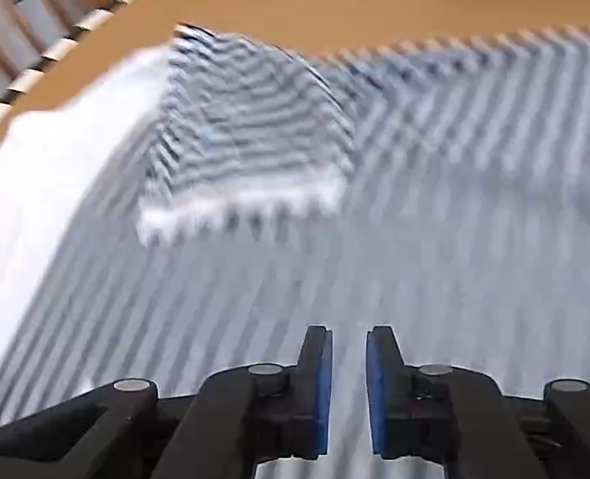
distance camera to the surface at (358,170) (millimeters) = 313
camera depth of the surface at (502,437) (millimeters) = 73
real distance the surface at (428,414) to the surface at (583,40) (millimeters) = 309
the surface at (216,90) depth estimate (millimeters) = 391
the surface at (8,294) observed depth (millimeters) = 354
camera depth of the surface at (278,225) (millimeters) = 310
